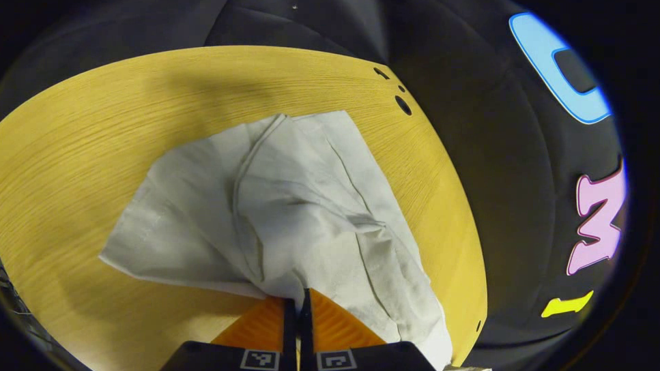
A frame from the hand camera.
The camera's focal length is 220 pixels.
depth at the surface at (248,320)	3.2 in.
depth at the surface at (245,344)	2.4 in.
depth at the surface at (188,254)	3.8 in.
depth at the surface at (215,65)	6.7 in.
